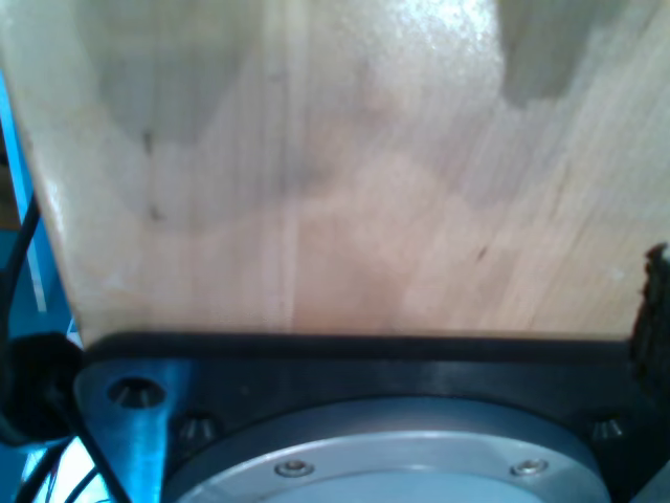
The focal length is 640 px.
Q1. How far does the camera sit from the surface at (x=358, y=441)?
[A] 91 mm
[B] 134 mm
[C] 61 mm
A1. [B] 134 mm

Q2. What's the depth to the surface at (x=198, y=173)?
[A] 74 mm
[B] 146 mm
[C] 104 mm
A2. [C] 104 mm

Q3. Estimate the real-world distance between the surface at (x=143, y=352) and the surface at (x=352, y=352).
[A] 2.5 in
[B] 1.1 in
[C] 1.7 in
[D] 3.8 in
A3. [C] 1.7 in

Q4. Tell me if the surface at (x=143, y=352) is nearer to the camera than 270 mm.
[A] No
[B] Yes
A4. [B] Yes

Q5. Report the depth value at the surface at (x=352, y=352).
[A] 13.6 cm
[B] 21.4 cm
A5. [A] 13.6 cm

